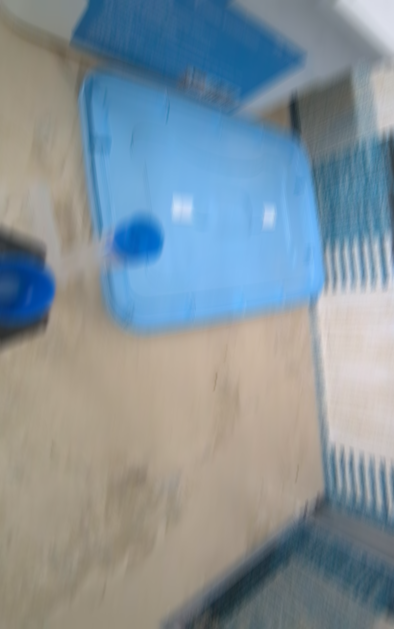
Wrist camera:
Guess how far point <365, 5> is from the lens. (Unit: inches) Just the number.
11.1

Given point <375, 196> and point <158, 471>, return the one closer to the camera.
point <158, 471>

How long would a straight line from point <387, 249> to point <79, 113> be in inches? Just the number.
15.6

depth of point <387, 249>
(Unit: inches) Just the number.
16.7

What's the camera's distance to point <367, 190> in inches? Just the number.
17.0

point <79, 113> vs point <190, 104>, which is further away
point <190, 104>

